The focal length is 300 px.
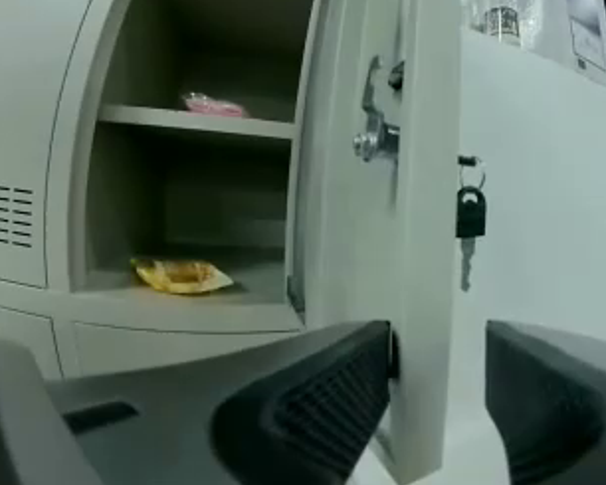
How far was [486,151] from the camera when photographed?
27.2 cm

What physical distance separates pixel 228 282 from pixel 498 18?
56.6 centimetres

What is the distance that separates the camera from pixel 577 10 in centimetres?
71.9

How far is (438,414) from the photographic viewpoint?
0.108 metres

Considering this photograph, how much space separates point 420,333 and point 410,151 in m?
0.067

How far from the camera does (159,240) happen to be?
652 mm

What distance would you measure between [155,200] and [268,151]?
0.262m

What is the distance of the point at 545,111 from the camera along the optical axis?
0.272m

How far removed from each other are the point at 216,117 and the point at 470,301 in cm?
37.0

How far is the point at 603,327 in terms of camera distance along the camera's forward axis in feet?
1.104

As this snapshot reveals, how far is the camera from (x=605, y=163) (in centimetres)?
29.5

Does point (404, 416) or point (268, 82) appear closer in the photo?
point (404, 416)

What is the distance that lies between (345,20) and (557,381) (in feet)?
0.675

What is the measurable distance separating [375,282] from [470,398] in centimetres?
29.1

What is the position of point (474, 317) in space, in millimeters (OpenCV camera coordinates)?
(183, 94, 301)

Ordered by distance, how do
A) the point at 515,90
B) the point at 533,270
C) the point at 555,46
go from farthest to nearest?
the point at 555,46 → the point at 533,270 → the point at 515,90

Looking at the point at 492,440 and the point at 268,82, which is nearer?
the point at 492,440

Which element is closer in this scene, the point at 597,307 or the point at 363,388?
the point at 363,388

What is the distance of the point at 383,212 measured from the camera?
136 millimetres

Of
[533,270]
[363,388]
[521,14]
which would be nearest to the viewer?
[363,388]

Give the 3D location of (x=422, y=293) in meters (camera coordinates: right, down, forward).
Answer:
(0.041, 0.020, 0.102)

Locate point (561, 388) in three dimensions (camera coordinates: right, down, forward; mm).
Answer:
(58, 41, 54)

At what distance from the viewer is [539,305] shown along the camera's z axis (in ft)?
1.021
